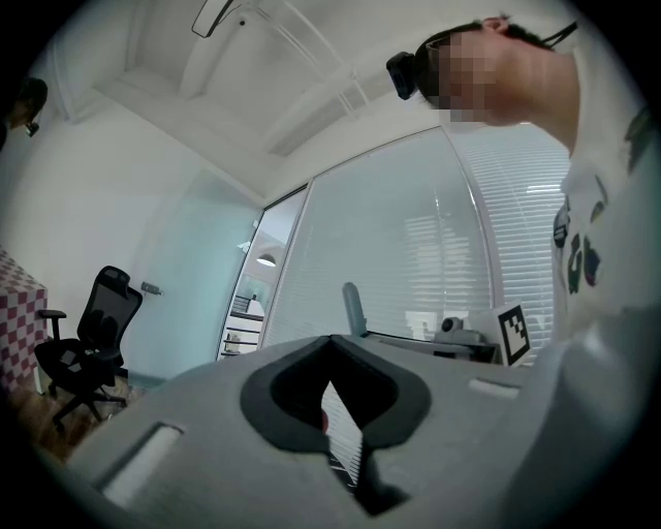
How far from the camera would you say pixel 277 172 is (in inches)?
87.41

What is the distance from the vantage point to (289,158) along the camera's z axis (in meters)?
2.216

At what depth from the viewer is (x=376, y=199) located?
805 millimetres

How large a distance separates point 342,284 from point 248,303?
2.108 metres

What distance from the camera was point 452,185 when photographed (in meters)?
0.560

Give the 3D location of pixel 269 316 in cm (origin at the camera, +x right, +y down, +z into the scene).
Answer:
(-41.1, 36.4, 96.3)

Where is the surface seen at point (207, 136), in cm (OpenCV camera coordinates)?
(-157.4, -159.4, 133.8)

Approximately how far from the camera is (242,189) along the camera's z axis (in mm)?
1733

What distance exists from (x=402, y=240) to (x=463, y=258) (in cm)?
25.4

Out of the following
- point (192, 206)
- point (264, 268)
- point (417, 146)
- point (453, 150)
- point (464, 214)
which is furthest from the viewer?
point (264, 268)

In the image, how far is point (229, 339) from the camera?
172.9cm

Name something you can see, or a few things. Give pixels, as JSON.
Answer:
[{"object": "knife", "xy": [353, 308]}]

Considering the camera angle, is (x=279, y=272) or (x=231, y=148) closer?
(x=279, y=272)

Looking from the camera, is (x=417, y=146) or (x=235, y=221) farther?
(x=235, y=221)

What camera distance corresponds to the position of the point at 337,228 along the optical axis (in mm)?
901

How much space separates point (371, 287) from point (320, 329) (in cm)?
31.2

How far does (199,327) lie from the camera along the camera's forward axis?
127.8 cm

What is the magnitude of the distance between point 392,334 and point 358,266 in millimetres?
331
